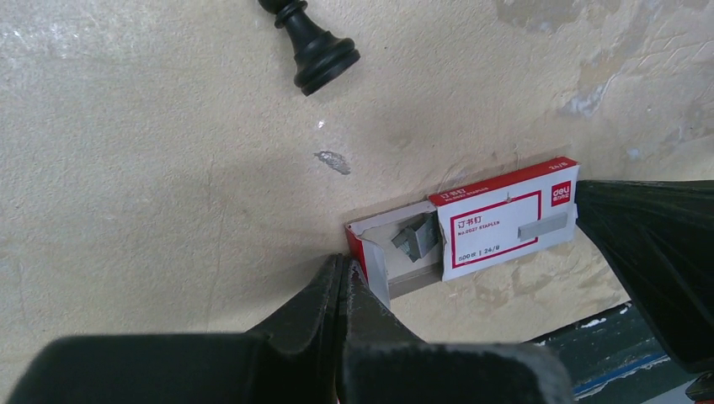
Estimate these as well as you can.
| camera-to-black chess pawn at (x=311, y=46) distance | 100 mm |
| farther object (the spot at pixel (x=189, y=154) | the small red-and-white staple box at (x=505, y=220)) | the small red-and-white staple box at (x=505, y=220) |
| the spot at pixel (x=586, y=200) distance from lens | 155 mm |
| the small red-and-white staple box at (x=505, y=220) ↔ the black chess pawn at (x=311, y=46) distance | 106 mm |
